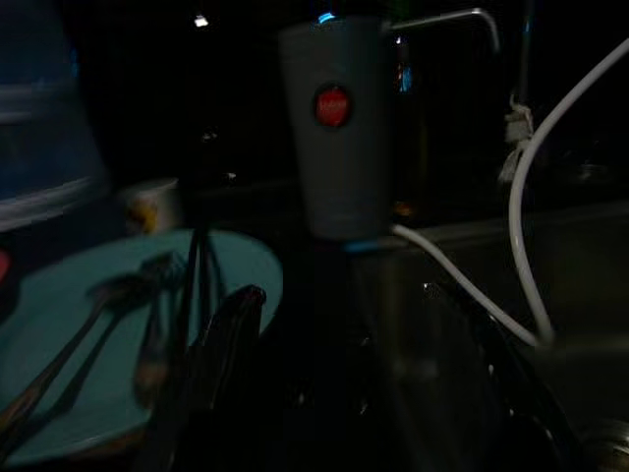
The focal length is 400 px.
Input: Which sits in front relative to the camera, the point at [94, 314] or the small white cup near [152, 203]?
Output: point at [94, 314]
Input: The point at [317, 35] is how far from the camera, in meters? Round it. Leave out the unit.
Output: 0.41
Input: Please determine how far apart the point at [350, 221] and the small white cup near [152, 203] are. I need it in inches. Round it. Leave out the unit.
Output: 10
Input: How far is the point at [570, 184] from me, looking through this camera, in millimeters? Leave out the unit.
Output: 562
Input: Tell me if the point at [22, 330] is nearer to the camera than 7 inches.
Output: No.
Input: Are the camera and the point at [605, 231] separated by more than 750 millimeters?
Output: No.
